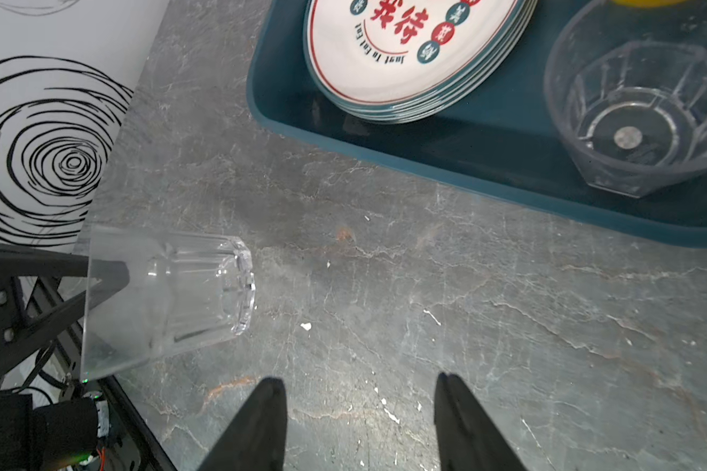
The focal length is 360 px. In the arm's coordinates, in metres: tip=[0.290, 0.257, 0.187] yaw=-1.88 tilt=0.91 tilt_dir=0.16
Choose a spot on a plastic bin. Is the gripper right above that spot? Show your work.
Plastic bin: pixel (466, 181)
Going straight down, the gripper lands at: (488, 343)
Gap right in the image: about 0.012 m (measured parallel to the ground, though from here the point appears left of the landing spot)
Gap up in the image: about 0.083 m
Image right, in the arm's axes = (cos(yaw), sin(yaw)) = (cos(-1.88), sin(-1.88)) = (-0.304, -0.953)
Image up, in the arm's axes = (-sin(yaw), cos(yaw)) = (0.953, -0.304)
Move = gap right * image right + gap up * image up = 0.012 * (-0.304, -0.953) + 0.083 * (0.953, -0.304) = (0.075, -0.037) m
Goal = tip + move = (0.290, 0.257) + (0.075, -0.037) = (0.365, 0.220) m
Length of the move = sqrt(0.075^2 + (-0.037)^2) = 0.084 m
Lined up (within 0.02 m)? 0.084 >= 0.02, so no
